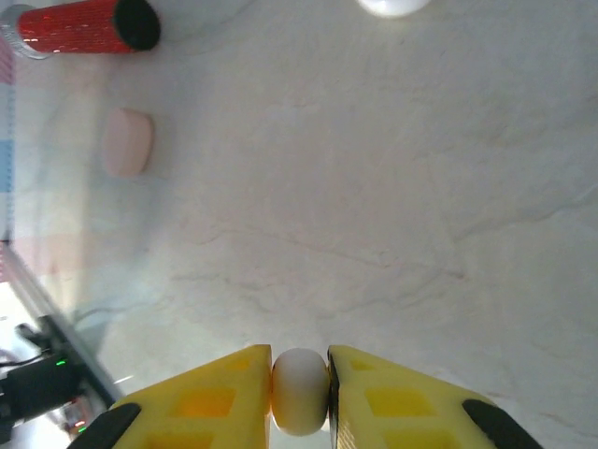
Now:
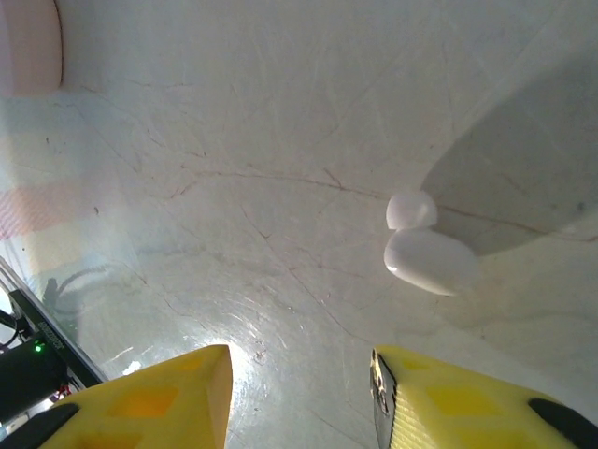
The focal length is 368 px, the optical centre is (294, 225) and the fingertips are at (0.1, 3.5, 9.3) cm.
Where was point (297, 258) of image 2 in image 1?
[271, 279]
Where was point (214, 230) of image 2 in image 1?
[226, 264]
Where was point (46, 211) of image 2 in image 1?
[102, 250]
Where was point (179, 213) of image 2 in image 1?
[205, 254]
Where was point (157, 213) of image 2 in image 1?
[190, 253]
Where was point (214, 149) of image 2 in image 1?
[233, 218]
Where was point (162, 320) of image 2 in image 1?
[178, 328]
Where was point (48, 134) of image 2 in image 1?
[121, 198]
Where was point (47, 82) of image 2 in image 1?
[135, 169]
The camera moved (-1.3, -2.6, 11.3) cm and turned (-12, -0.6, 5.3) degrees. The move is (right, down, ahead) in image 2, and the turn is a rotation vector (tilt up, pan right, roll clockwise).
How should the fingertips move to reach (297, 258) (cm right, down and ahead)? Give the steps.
Match in image 1: (271, 279)
Lens distortion: small
Corrected for the turn = (271, 279) rotated by (12, 0.6, -5.3) degrees = (277, 203)
Parallax in y = 203 - 258 = -55 px
Pixels from centre = 203 - 225 = -22 px
Depth = (focal length * move down - pixels from centre * move ahead) / parallax = (368 * (-2.6) - (-22) * 11.3) / (-55) = (-956.8 - (-248.6)) / (-55) = -708.2 / (-55) = 12.9 cm
Right of the camera = (x - centre x) * depth / focal length = (297 - 294) * 12.9 / 368 = 0.1 cm
Down from the camera = (y - centre y) * depth / focal length = (258 - 225) * 12.9 / 368 = 1.2 cm
Offset = (right, down, depth) - fingertips = (0.1, 1.2, 12.9) - (0.1, 3.5, 9.3) = (0.0, -2.3, 3.6) cm
Between the fingers? no
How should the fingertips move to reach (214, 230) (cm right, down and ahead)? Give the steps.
Match in image 1: (226, 264)
Lens distortion: small
Corrected for the turn = (226, 264) rotated by (12, 0.6, -5.3) degrees = (230, 193)
Parallax in y = 193 - 230 = -37 px
Pixels from centre = 193 - 225 = -32 px
Depth = (focal length * move down - pixels from centre * move ahead) / parallax = (368 * (-2.6) - (-32) * 11.3) / (-37) = (-956.8 - (-361.6)) / (-37) = -595.2 / (-37) = 16.1 cm
Right of the camera = (x - centre x) * depth / focal length = (214 - 294) * 16.1 / 368 = -3.5 cm
Down from the camera = (y - centre y) * depth / focal length = (230 - 225) * 16.1 / 368 = 0.2 cm
Offset = (right, down, depth) - fingertips = (-3.5, 0.2, 16.1) - (0.1, 3.5, 9.3) = (-3.6, -3.3, 6.8) cm
Between the fingers? no
